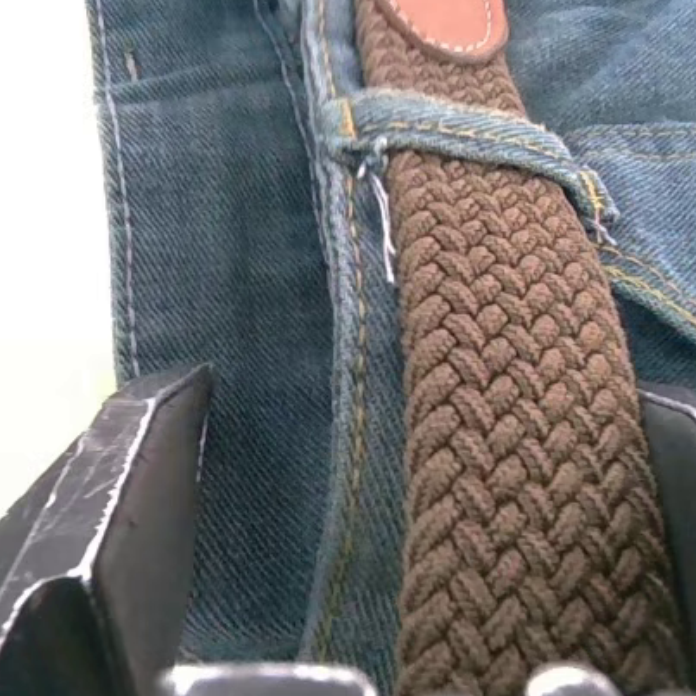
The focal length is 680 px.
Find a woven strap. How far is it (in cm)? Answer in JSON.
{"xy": [537, 565], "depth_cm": 7.4}
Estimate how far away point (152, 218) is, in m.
0.120
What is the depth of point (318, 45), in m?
0.117
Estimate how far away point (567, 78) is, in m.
0.133
